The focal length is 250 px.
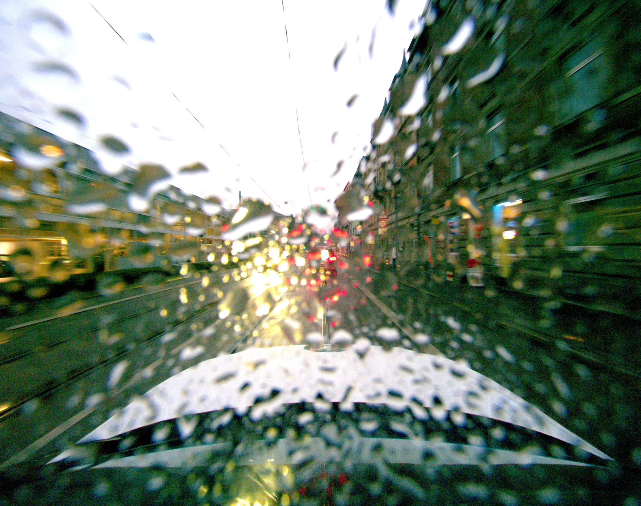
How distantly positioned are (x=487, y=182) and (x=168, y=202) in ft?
74.2

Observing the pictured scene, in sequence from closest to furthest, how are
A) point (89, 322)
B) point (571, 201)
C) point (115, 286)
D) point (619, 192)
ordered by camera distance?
point (89, 322) < point (619, 192) < point (571, 201) < point (115, 286)

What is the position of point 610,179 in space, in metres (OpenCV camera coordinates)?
(6.73, -1.69, 5.82)

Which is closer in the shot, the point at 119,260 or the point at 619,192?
the point at 619,192

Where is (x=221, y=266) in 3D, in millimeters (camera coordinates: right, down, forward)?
(-8102, 1098, 20757)

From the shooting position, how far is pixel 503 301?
7.30m

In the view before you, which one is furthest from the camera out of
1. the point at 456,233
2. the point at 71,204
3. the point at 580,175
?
the point at 71,204

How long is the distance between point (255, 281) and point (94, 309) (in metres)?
6.44

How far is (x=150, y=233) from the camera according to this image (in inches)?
809

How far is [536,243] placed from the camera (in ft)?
25.9

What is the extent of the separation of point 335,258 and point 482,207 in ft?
25.6

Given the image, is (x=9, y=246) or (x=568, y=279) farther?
(x=9, y=246)

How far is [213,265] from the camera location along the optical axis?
63.9ft

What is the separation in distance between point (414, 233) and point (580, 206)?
404 inches

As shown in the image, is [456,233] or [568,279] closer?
[568,279]

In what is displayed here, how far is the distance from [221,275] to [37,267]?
10.7 m

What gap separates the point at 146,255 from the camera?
19.0 m

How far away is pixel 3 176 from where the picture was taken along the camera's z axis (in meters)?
13.9

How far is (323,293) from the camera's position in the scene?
14.9 metres

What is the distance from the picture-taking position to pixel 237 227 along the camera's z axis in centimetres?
3911

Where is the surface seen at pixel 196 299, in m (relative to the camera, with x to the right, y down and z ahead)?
(-3.77, 1.41, 7.73)

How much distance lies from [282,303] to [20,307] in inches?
272

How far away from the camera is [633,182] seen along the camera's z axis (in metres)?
5.40
